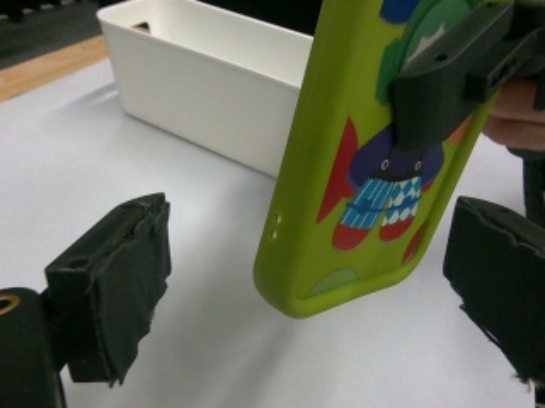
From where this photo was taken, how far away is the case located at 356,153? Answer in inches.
The case located at 356,153 is at a depth of 3.5 in.
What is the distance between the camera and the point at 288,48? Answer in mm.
Looking through the camera, the point at 288,48 is about 342 mm away.
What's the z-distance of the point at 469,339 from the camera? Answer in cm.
From the lens, the point at 469,339 is about 24.1 cm away.
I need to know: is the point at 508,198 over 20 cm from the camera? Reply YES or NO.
YES.
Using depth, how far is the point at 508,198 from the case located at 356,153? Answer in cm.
The 3D distance between the point at 508,198 and the case located at 356,153 comes to 33.6 cm.
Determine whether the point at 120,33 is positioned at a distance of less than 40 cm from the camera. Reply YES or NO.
YES.
